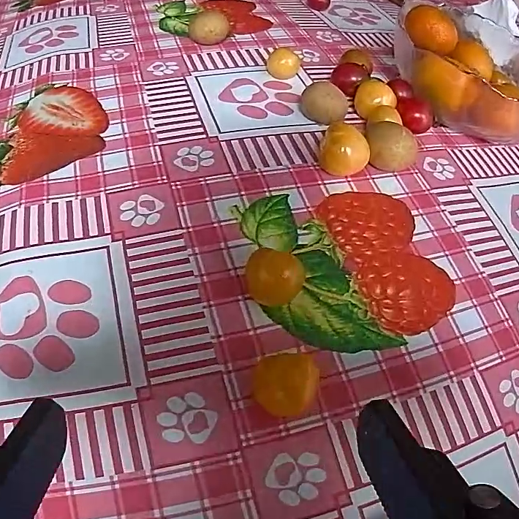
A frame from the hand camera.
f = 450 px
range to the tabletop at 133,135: 22cm
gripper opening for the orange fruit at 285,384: 2cm
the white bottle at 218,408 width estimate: can't see any white bottle
